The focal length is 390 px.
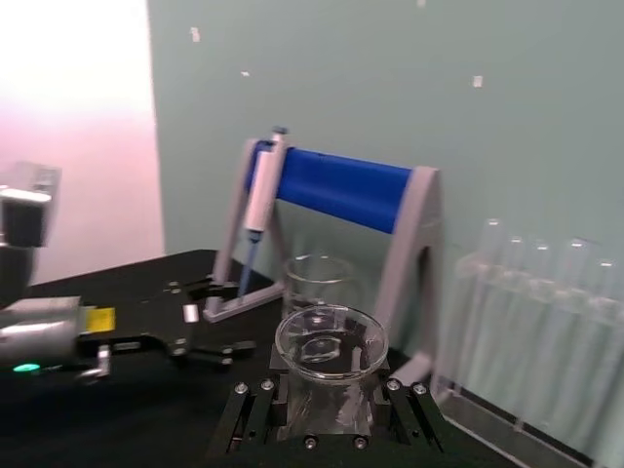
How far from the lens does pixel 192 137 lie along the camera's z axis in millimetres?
860

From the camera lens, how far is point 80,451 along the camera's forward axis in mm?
361

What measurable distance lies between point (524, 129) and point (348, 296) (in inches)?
13.72

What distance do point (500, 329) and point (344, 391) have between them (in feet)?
1.169

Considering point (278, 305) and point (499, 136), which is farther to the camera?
point (278, 305)

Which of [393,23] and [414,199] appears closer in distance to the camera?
[414,199]

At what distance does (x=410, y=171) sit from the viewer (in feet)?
1.258

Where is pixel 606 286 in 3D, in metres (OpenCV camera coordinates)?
(0.250, 0.044, 0.319)

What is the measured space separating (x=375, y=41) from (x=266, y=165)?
208mm

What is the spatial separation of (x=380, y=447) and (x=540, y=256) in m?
0.305

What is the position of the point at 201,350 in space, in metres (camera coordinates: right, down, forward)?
(-0.097, 0.105, 0.345)

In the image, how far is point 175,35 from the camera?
0.826m

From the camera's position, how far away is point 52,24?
0.785m

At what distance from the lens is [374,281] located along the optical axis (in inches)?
22.18

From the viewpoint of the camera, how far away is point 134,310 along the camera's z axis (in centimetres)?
34.9

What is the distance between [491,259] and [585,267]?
0.078 meters

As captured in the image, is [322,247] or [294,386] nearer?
[294,386]

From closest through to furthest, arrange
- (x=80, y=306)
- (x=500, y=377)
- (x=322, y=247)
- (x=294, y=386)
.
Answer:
(x=294, y=386), (x=80, y=306), (x=500, y=377), (x=322, y=247)

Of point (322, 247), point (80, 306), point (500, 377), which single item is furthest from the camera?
point (322, 247)

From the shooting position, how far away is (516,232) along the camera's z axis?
40.4cm

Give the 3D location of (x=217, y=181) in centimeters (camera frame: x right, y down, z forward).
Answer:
(-19.5, -11.2, 81.8)

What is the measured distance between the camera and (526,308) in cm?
40.6

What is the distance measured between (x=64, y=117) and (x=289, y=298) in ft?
2.321
